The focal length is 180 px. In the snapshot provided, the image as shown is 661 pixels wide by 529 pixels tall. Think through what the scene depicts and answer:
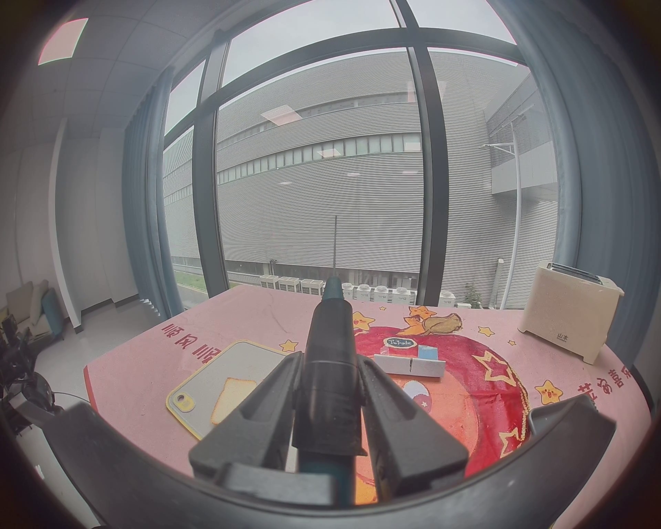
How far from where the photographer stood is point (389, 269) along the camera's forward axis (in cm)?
90.8

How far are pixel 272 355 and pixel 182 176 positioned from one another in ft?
6.145

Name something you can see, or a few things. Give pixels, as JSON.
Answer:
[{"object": "toaster", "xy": [570, 317]}]

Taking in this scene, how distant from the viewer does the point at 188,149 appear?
1153mm

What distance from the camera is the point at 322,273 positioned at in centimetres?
105.3

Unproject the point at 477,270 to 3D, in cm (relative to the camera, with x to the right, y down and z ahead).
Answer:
(70.9, 2.7, 71.1)

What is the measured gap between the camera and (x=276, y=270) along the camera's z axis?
1.172 m

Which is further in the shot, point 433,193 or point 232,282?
point 232,282

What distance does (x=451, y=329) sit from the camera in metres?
0.350

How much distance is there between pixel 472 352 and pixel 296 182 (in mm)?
1047

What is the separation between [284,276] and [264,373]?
0.920 m

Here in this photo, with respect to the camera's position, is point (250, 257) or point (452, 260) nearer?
point (452, 260)

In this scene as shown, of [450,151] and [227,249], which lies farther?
[227,249]

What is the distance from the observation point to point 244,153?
3.365 feet

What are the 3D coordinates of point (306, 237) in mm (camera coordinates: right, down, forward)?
(-133, -154, 1027)

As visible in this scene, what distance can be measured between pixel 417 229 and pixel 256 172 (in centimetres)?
101.8

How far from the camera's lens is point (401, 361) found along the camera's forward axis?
0.836ft

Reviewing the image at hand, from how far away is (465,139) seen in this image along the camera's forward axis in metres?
0.580
